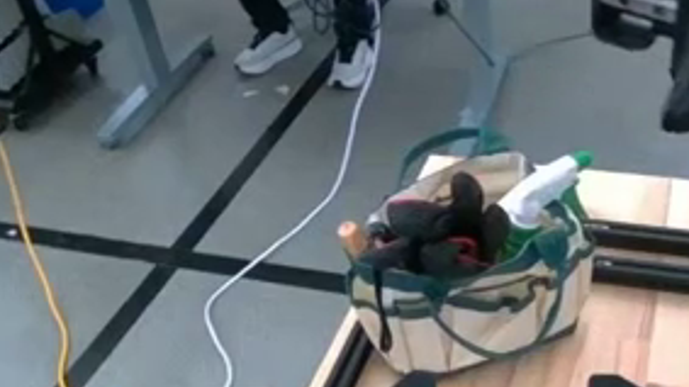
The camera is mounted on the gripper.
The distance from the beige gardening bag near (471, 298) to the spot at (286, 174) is 195.8 centimetres.
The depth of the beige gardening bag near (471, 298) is 60.8 centimetres.
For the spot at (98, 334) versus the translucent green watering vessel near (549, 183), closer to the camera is the translucent green watering vessel near (549, 183).
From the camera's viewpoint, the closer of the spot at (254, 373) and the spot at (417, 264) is the spot at (417, 264).
